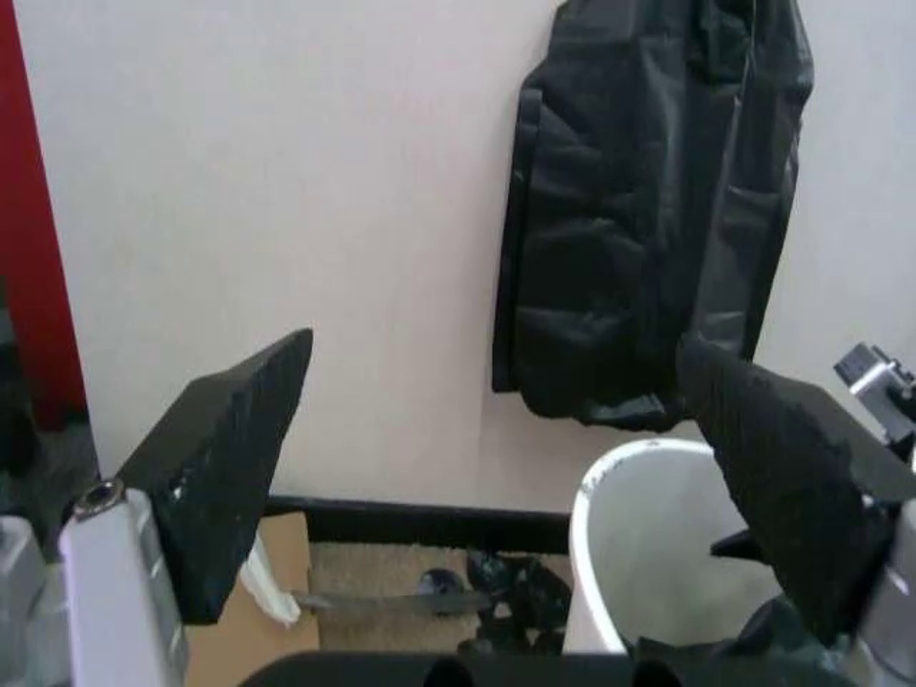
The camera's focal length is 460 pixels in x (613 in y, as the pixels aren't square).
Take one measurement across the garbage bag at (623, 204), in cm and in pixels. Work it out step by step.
True span ≈ 30.3 cm
Edges: (509, 190), (786, 224)
Apparent span = √((786 - 509)² + (224 - 190)²) = 279 px
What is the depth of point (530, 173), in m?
0.452
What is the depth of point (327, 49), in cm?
42.5
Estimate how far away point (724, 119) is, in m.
0.425
